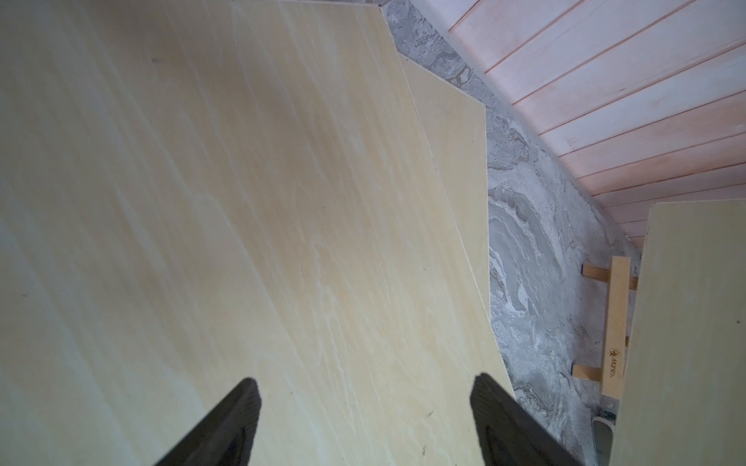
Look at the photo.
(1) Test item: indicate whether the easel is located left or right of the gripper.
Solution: right
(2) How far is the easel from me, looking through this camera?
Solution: 13.9in
